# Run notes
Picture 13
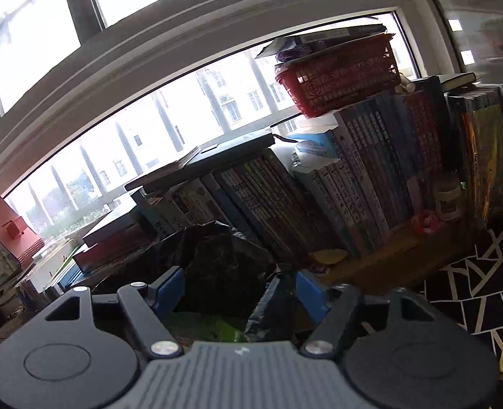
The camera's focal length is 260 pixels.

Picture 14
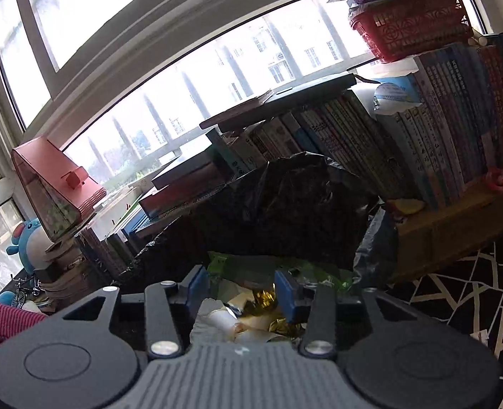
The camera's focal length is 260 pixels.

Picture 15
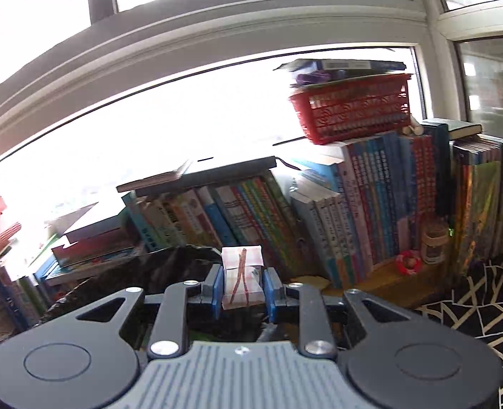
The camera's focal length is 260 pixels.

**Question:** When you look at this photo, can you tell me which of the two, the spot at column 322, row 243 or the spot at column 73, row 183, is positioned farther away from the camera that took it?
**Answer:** the spot at column 73, row 183

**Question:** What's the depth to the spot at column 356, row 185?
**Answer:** I'd say 36.7 centimetres.

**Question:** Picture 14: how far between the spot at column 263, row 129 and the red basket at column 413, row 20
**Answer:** It comes to 29.3 centimetres.

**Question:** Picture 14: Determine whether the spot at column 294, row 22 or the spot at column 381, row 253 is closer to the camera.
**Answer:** the spot at column 381, row 253

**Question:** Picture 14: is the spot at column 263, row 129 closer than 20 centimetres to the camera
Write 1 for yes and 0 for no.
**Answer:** 0

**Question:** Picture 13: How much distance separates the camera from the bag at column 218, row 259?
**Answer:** Its depth is about 27.6 centimetres.

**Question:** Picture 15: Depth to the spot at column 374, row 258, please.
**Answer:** Its depth is about 41.2 centimetres.

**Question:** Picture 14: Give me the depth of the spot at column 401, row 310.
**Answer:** I'd say 7.1 centimetres.

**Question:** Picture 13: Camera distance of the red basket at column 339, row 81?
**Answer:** Its depth is about 35.9 centimetres.

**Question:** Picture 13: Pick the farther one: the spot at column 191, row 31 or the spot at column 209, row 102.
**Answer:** My answer is the spot at column 209, row 102.

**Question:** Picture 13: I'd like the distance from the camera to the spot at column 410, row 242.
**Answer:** Around 36.9 centimetres.

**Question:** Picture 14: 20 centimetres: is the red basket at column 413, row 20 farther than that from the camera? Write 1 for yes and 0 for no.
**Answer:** 1

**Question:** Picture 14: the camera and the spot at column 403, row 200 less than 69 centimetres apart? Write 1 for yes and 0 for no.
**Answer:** 1

